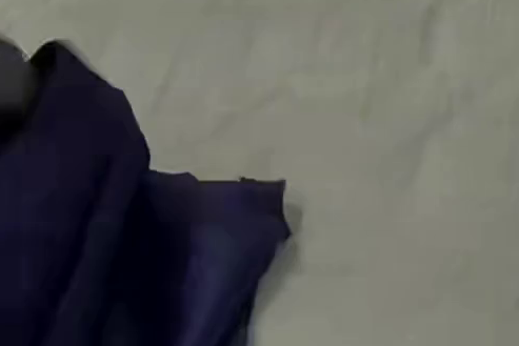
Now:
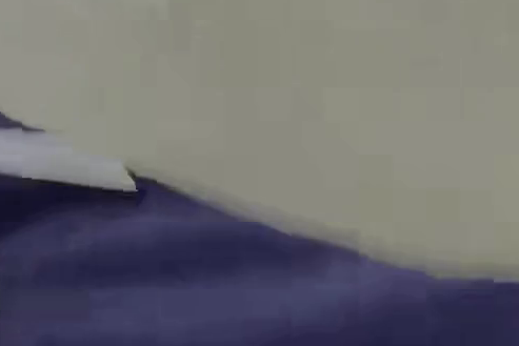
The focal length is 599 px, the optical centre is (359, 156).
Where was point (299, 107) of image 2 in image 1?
out of view
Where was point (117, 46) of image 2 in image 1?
out of view
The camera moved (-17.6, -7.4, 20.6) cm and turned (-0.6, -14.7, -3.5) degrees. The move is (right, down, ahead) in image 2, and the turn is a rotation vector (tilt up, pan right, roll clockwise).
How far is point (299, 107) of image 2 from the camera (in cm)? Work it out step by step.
In image 1: out of view, so can't triangulate
Depth ≈ 33.3 cm
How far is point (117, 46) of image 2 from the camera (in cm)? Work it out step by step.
In image 1: out of view, so can't triangulate
Depth ≈ 43.8 cm
